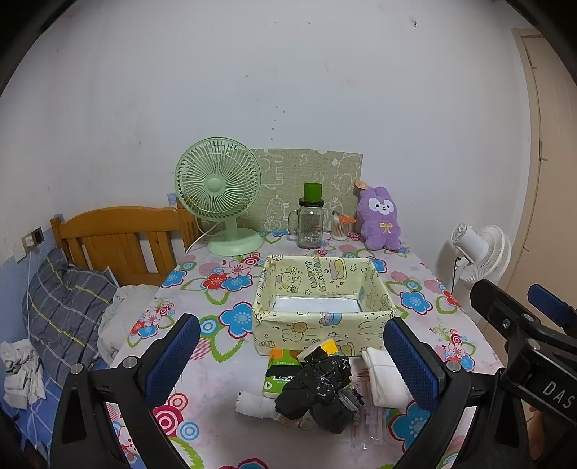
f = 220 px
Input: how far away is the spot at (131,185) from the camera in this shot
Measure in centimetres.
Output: Roughly 66.3 cm.
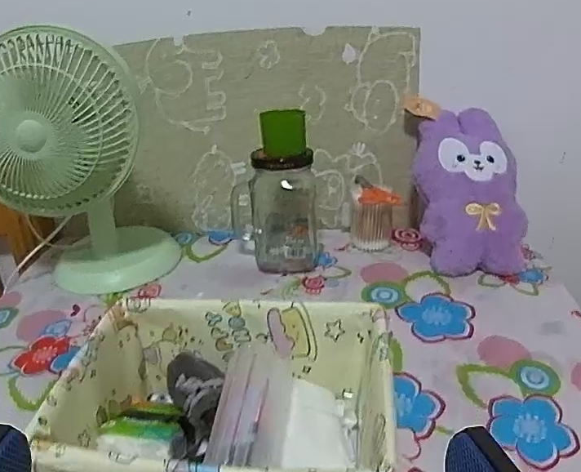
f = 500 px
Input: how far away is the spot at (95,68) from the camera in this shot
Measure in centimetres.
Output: Roughly 44.9 cm.
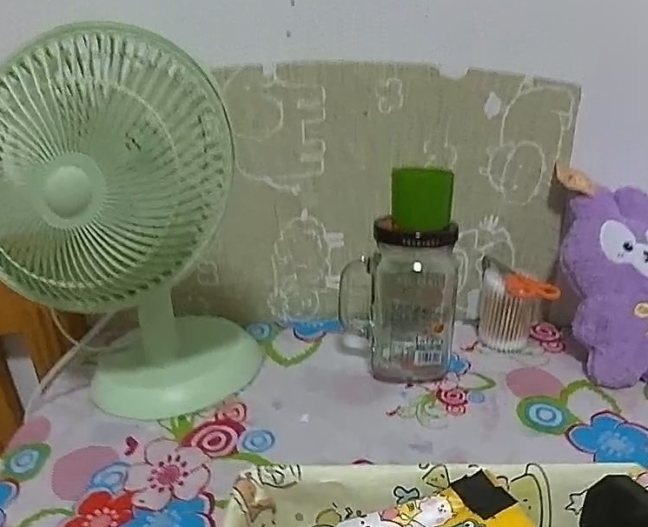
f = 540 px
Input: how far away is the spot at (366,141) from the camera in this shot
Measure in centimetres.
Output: Roughly 54.9 cm.
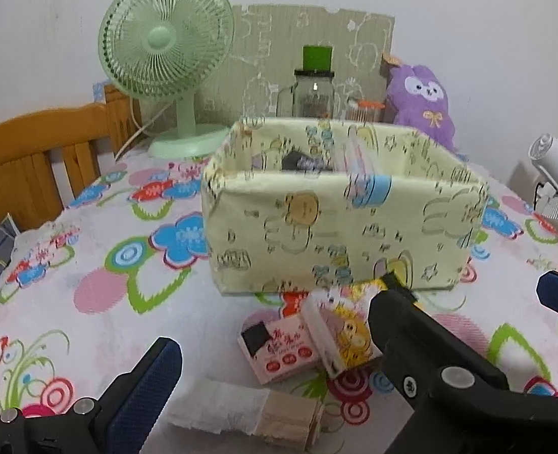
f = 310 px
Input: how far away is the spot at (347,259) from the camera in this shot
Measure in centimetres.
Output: Roughly 20.8 cm.
